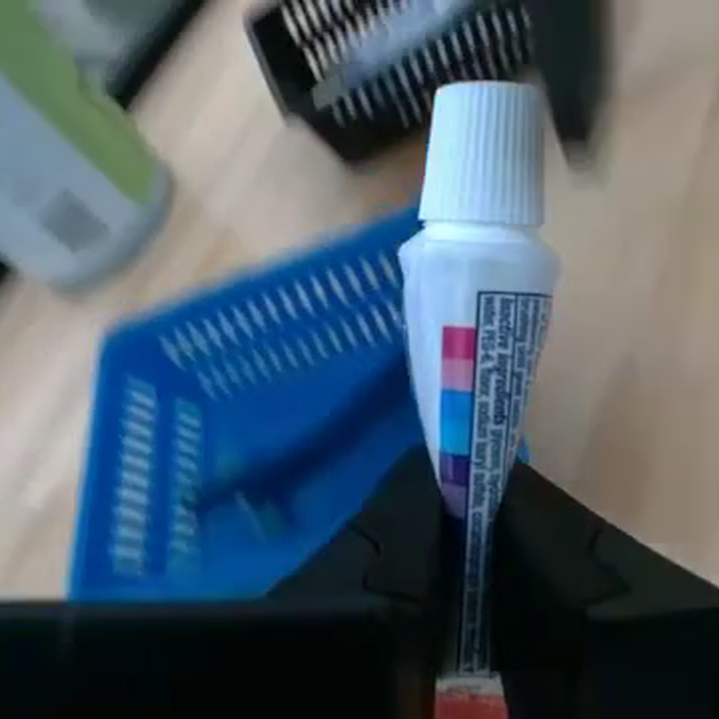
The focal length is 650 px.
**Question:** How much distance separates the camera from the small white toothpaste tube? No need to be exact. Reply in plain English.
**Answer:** Looks like 0.08 m.

